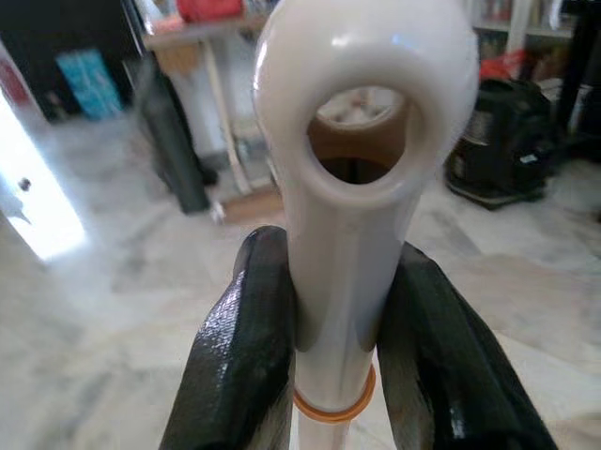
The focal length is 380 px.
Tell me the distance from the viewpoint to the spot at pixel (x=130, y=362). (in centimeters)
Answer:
104.1cm
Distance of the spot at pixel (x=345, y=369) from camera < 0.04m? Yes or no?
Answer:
no
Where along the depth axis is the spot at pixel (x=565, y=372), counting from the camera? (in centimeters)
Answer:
88.6cm
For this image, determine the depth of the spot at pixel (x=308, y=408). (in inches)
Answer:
4.1in
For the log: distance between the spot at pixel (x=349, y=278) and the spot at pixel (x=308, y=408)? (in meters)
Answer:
0.055m
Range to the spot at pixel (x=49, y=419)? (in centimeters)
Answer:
94.0cm
